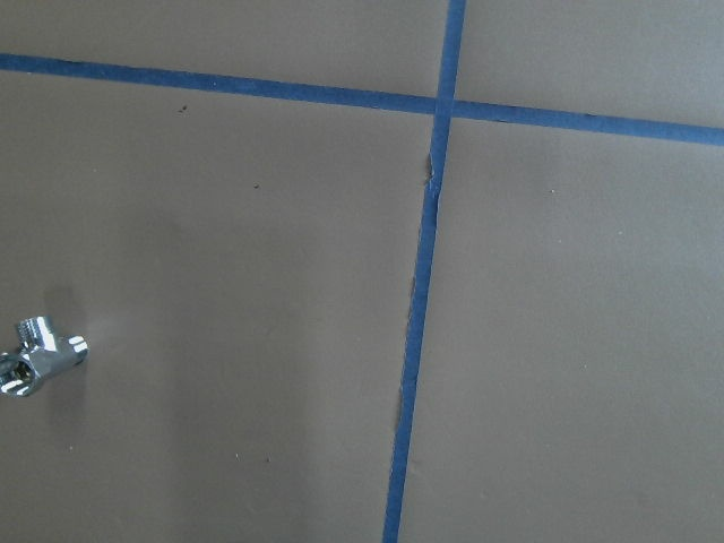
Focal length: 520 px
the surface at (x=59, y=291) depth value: 336 mm
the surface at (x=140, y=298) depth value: 335 mm
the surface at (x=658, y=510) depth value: 341 mm
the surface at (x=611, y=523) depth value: 343 mm
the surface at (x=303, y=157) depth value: 324 mm
